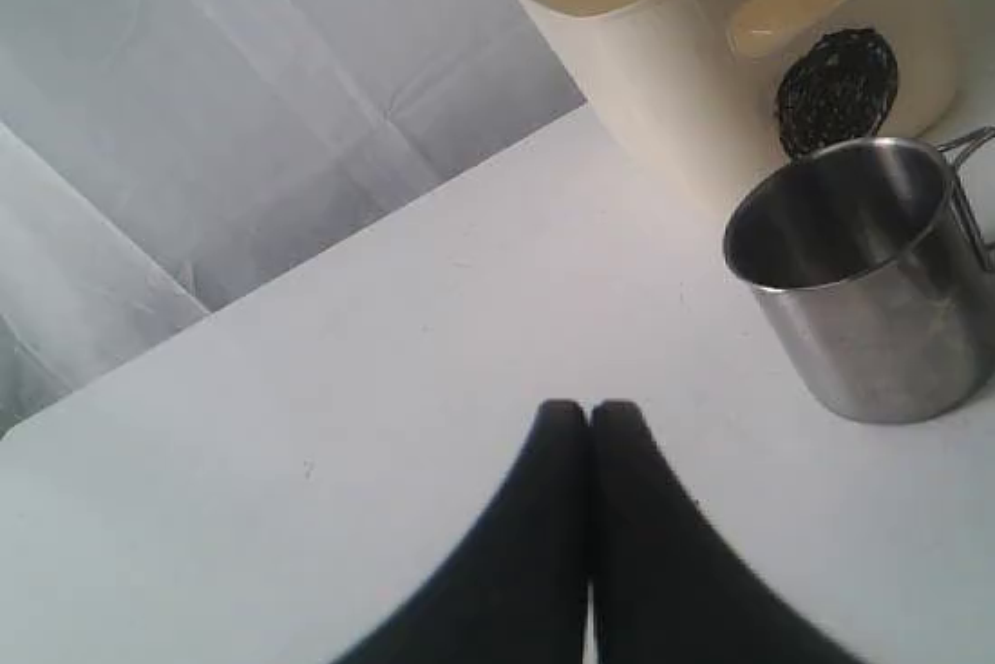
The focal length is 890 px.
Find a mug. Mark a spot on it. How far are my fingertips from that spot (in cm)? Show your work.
Where the fingertips would meet: at (588, 464), depth ≈ 12.0 cm
Mug: at (872, 281), depth ≈ 28.3 cm
Forward = object depth - fingertip depth = 28.3 - 12.0 = 16.3 cm
Right of the fingertips ≈ 9.2 cm
Down from the fingertips ≈ -1.5 cm
Total distance = √(forward² + right² + down²) = √(16.3² + 9.2² + (-1.5)²) = 18.8 cm
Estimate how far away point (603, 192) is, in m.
0.60
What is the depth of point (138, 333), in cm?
88.0
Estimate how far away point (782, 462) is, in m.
0.34
